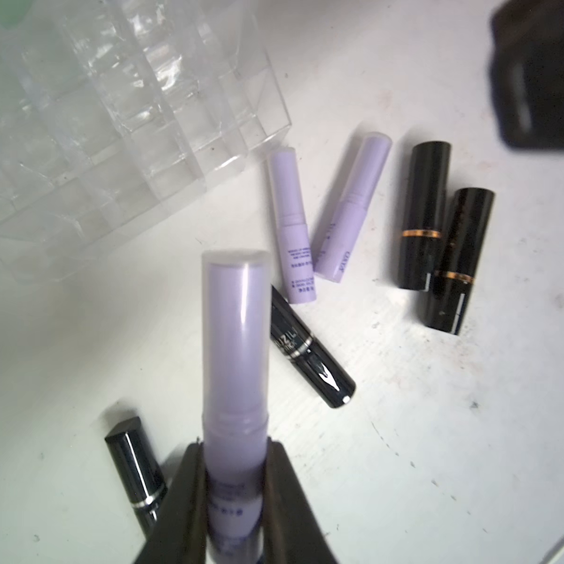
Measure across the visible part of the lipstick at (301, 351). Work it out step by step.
Real size ≈ 1.9 cm
Edges: (290, 361), (317, 339)
Apparent size = √((317 - 290)² + (361 - 339)²) = 35 px
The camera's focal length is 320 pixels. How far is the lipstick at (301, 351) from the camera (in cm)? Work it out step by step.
Depth = focal length × real size / apparent size = 320 × 1.9 / 35 = 17.4 cm
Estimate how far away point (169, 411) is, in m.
0.187
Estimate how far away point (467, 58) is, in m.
0.191
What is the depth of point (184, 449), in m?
0.188
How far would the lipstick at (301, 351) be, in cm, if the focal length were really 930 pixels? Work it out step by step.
Depth = focal length × real size / apparent size = 930 × 1.9 / 35 = 50.5 cm
